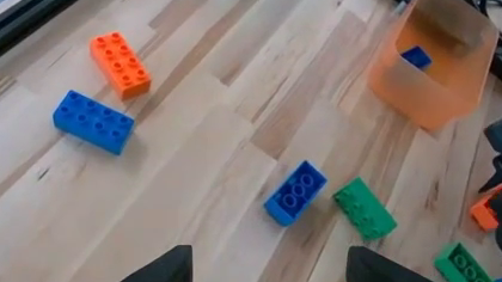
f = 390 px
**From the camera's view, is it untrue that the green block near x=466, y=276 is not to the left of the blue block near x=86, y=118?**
no

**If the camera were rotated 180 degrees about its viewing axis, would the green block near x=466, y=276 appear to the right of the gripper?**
no

